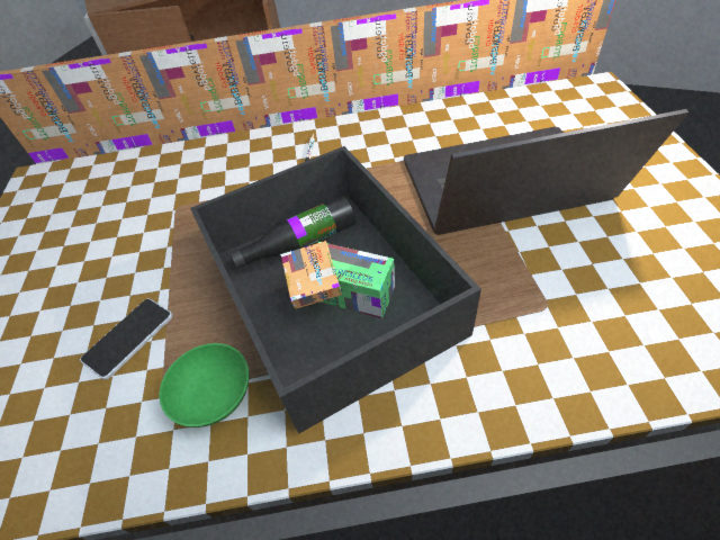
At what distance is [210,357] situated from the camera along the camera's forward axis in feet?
2.329

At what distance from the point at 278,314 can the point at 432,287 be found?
0.854ft

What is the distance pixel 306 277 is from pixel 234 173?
0.461m

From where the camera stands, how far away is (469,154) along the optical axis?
0.656m

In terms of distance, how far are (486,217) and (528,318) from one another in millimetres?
206

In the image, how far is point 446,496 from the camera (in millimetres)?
384

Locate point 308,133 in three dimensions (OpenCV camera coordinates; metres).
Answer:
(-0.123, -0.329, 1.114)

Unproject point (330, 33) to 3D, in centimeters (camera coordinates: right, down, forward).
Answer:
(-7.0, -55.6, 108.6)

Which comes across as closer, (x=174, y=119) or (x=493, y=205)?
(x=493, y=205)

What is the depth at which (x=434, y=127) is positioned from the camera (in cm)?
108.5

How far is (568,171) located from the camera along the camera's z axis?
2.472 feet

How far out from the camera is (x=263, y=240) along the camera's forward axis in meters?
0.820

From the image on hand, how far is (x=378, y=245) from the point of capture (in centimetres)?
85.4

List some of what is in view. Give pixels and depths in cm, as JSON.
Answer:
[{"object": "laptop", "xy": [533, 171], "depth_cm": 73.1}, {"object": "box", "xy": [311, 275], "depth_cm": 69.1}, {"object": "bottle", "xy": [298, 232], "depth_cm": 82.2}]

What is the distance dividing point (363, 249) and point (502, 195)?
0.259m

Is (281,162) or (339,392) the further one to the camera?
(281,162)

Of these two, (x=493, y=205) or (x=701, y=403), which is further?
(x=493, y=205)

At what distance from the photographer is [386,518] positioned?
0.377 meters
